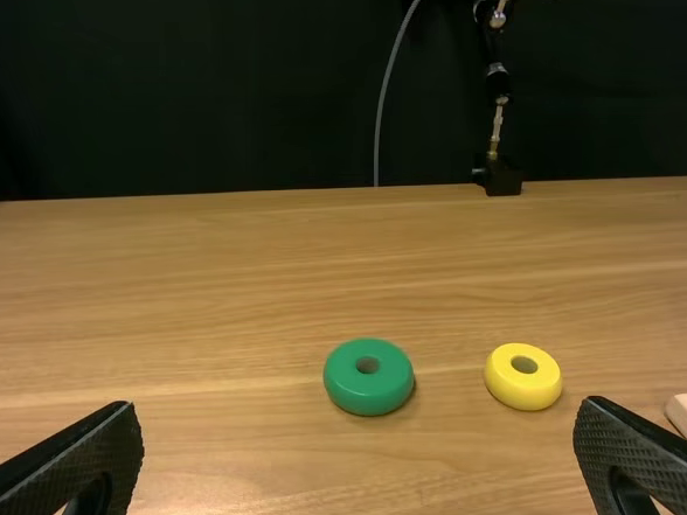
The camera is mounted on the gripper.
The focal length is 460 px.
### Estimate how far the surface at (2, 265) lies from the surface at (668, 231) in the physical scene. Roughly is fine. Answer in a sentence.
The distance of the surface at (668, 231) from the surface at (2, 265) is about 69 cm.

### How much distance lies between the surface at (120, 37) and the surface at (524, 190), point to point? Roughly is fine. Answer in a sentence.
The distance from the surface at (120, 37) to the surface at (524, 190) is 56 cm.

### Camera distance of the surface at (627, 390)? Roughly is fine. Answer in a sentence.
Relative to the camera, the surface at (627, 390) sits at a depth of 30 cm.

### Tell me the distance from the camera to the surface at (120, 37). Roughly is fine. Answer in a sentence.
The distance between the lens and the surface at (120, 37) is 58 cm.

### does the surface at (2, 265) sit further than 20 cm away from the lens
yes

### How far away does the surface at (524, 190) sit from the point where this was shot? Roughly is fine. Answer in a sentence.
From the lens, the surface at (524, 190) is about 60 cm away.

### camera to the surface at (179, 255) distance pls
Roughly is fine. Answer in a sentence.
Along the camera's viewing axis, the surface at (179, 255) is 46 cm out.

